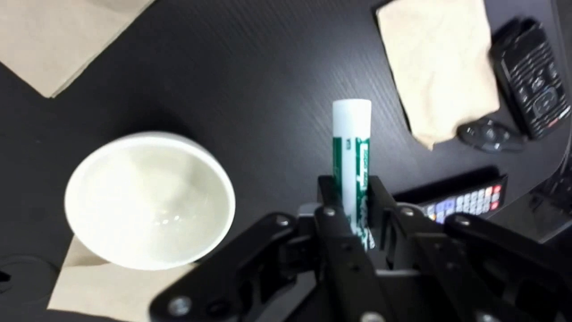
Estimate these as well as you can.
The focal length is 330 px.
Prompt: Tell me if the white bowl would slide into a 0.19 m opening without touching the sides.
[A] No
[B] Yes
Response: [B] Yes

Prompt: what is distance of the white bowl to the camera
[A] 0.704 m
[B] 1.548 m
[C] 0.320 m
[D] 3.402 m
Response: [C] 0.320 m

